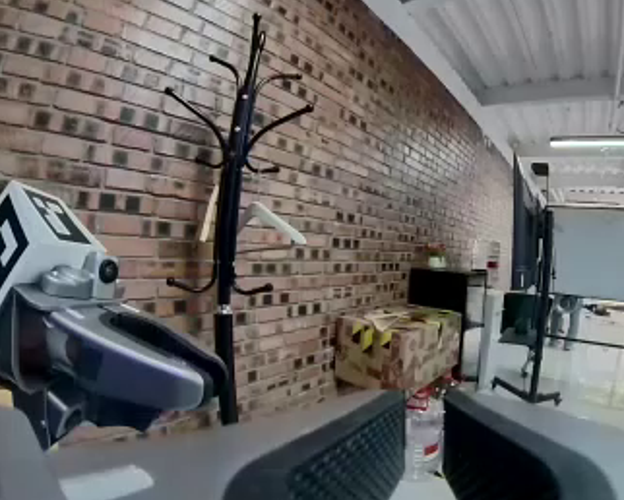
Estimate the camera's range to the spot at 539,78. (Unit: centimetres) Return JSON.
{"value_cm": 194.0}
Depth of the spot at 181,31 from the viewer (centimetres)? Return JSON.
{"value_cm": 87.1}
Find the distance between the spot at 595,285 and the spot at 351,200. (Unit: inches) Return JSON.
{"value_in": 96.3}
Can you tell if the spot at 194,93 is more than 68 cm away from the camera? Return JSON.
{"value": true}
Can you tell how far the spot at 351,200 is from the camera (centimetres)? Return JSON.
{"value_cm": 144.0}
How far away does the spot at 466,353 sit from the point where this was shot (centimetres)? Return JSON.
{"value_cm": 154.0}
